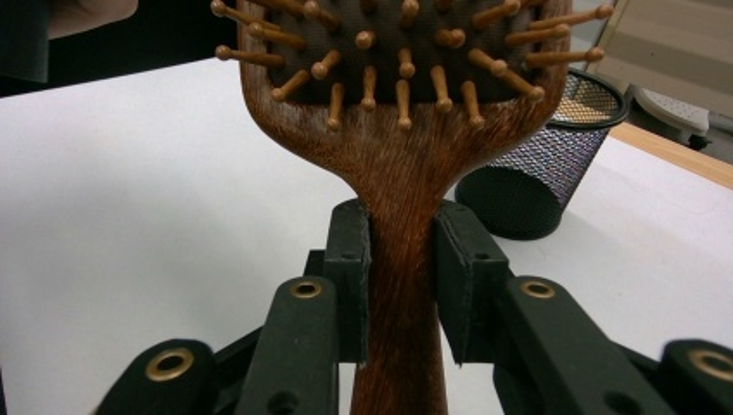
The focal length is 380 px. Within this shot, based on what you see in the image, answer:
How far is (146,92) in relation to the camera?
0.409m

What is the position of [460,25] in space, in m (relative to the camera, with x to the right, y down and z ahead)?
(0.021, -0.041, 0.084)

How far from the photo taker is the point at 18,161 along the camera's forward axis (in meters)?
0.308

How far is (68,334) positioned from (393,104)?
0.734 feet

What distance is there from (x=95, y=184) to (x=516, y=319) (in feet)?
1.096

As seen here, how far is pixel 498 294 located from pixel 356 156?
0.145 ft

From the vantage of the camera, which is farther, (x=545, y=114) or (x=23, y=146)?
(x=23, y=146)

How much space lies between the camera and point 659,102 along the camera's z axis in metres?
1.629

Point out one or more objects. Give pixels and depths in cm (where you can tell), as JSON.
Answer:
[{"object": "pins", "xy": [401, 61], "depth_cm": 8.4}, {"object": "mesh cup", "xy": [540, 165]}]

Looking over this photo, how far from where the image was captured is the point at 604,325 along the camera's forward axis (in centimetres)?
22.5

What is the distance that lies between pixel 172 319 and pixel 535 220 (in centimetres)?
24.2

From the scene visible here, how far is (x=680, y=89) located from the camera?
46.11 inches

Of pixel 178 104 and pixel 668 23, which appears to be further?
pixel 668 23

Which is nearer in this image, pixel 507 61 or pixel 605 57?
pixel 507 61

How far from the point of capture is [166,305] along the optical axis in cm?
21.9

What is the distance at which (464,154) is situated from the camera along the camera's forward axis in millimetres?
89

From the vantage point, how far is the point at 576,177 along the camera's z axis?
249 mm

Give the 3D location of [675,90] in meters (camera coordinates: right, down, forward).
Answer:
(0.979, -0.368, 1.181)
